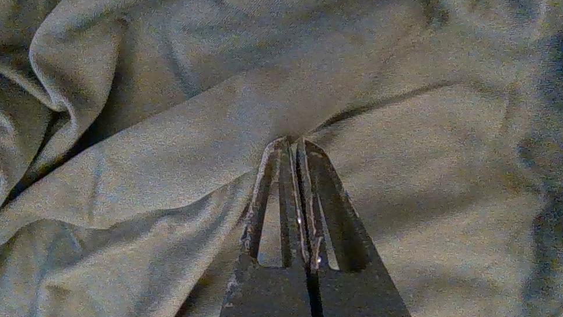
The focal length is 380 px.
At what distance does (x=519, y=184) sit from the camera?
0.138 meters

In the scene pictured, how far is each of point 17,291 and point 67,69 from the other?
4.31 inches

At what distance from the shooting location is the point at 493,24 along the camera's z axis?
0.390ft

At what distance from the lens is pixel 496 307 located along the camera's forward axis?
152 mm

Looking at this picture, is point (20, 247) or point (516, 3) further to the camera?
point (20, 247)

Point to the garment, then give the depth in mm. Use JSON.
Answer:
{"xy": [121, 87], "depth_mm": 138}

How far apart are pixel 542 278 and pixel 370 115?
91 mm

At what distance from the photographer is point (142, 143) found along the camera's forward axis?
135mm

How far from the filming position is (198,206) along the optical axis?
0.480ft

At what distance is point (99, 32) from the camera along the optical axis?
0.414 ft

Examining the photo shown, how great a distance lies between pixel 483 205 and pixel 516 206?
12 mm

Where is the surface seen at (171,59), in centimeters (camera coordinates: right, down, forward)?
(-4.0, -3.5, 13.2)

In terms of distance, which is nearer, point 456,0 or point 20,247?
point 456,0

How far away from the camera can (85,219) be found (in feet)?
0.484

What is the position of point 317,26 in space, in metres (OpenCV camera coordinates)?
(0.012, -0.043, 0.121)

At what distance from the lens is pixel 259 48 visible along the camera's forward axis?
0.126 meters

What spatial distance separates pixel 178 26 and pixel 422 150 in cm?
9.6
